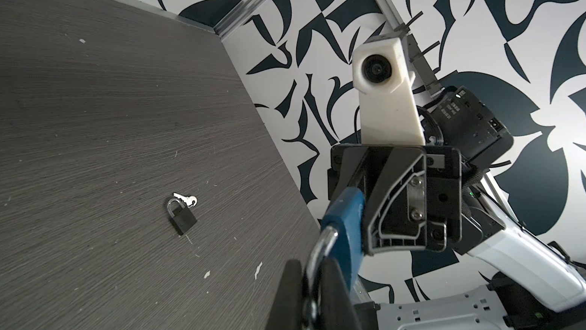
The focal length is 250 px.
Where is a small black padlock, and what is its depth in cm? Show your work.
Pixel: (183, 219)
Edges: (169, 200), (189, 228)
Apparent size = √((189 − 169)² + (228 − 200)²) = 34 px
True size ≈ 5.2 cm
Distance = focal length × true size / apparent size = 250 × 5.2 / 34 = 38.2 cm
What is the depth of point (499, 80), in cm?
60.5
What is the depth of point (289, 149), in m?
0.808
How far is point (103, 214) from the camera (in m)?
0.308
